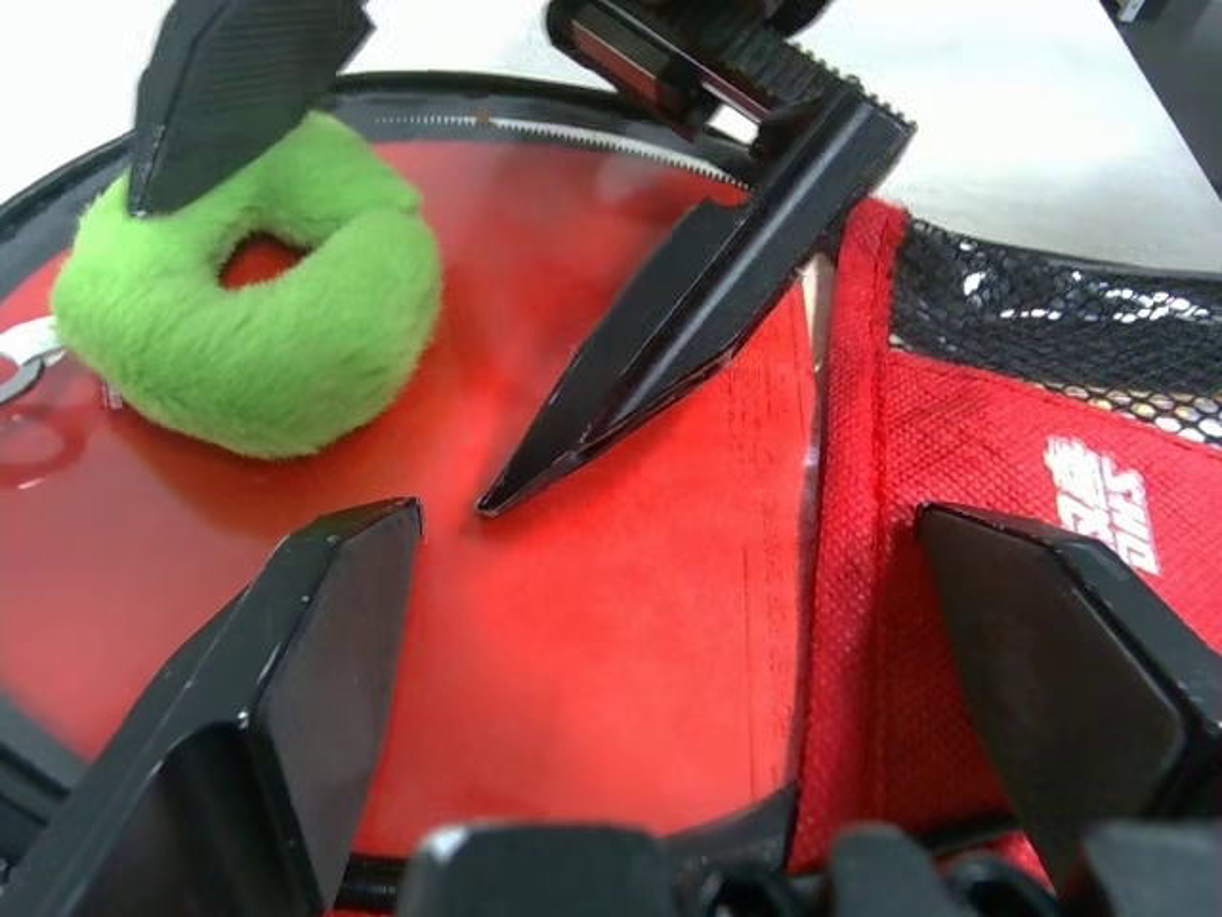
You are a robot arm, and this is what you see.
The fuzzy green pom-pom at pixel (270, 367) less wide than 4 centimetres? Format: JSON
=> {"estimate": false}
